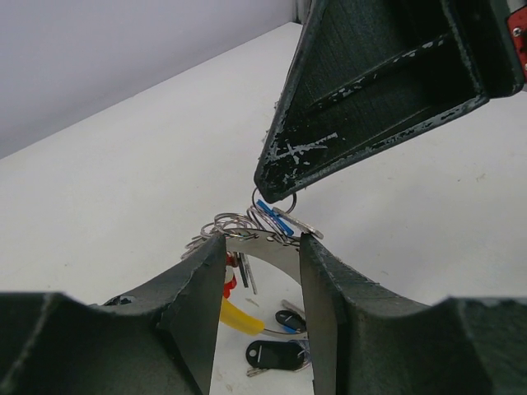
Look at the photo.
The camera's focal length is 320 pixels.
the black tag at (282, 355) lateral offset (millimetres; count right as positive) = 16
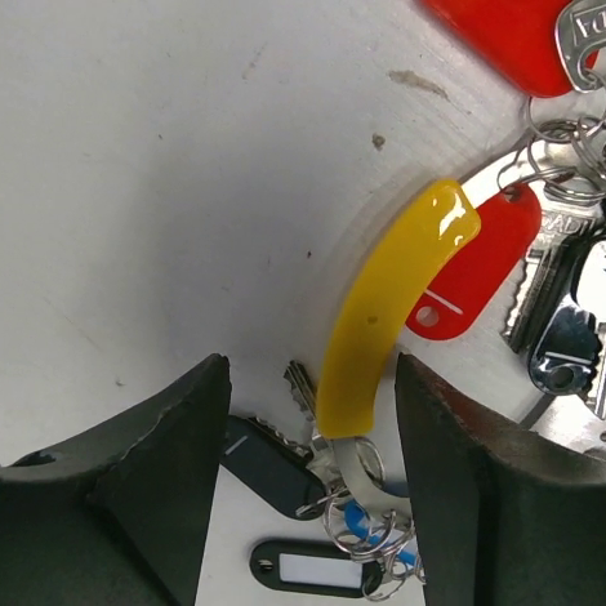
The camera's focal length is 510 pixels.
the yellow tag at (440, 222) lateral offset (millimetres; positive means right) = 31
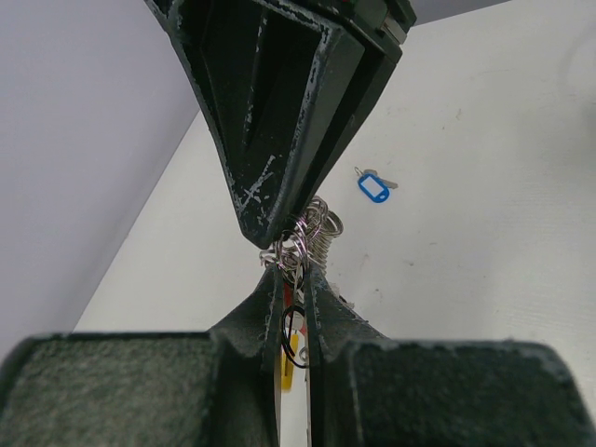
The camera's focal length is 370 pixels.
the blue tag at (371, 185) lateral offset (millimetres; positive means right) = 84
